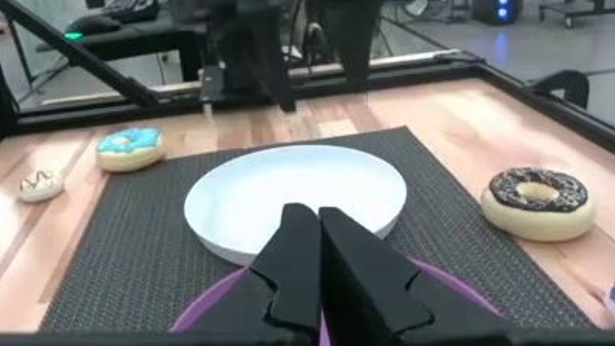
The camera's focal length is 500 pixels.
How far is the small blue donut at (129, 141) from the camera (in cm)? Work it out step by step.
Real size ≈ 6.9 cm
Opposite edges: (102, 140), (158, 140)
Size in pixels = 158 - 102 = 56 px
Depth = focal length * real size / size in pixels = 500 * 6.9 / 56 = 61.6 cm
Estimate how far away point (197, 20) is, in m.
0.328
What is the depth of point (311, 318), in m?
0.061
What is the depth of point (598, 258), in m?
0.358
